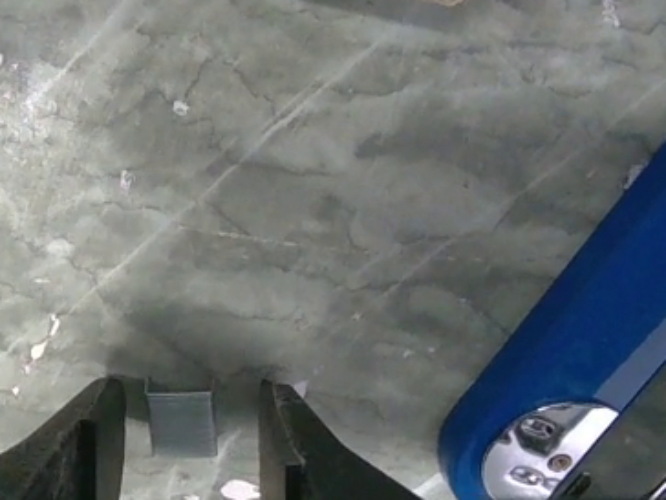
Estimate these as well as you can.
Could you estimate how much farther the spot at pixel (595,418) is from the camera than the spot at pixel (434,88)? (Unit: millimetres) Tell me briefly.
Answer:
Estimated 23 millimetres.
Let me know whether the small grey staple block at pixel (180,420) is farther from the camera than 200 millimetres.
Answer:
no
Quick check: how far is the small grey staple block at pixel (180,420) from the spot at pixel (324,299)? (Unit: millimetres) Tell me briefly.
Answer:
It's about 38 millimetres.
The spot at pixel (286,48) or the spot at pixel (324,299): which one is nearer the camera? Tell me briefly.
Answer:
The spot at pixel (286,48), by the look of it.
Estimate depth: the spot at pixel (562,191). (Unit: millimetres) Tell me briefly.
Answer:
Looks like 137 millimetres.
how far away is the spot at pixel (178,374) from the camera in this shot
(Unit: millimetres) Tell me briefly.
Answer:
146 millimetres or so.
I'd like the distance from the camera to the spot at pixel (588,325). (Unit: millimetres) Tell me briefly.
Answer:
141 millimetres or so.
